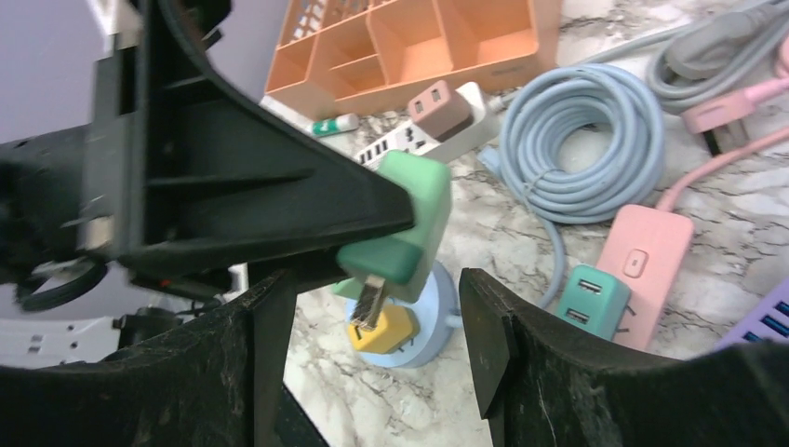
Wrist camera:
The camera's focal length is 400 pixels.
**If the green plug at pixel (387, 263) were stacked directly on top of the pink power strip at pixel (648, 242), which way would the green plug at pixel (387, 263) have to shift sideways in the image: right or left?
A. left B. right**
B

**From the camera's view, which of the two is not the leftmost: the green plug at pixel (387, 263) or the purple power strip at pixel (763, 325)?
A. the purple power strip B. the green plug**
A

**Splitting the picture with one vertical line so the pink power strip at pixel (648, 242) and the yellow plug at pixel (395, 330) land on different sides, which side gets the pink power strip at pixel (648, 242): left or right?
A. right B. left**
A

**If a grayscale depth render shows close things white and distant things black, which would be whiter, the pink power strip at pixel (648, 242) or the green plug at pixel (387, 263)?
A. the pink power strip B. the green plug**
B

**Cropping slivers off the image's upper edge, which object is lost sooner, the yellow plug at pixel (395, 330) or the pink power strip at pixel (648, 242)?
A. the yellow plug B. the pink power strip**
B

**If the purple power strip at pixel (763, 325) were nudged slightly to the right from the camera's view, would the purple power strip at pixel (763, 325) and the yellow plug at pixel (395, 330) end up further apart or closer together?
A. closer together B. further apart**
B

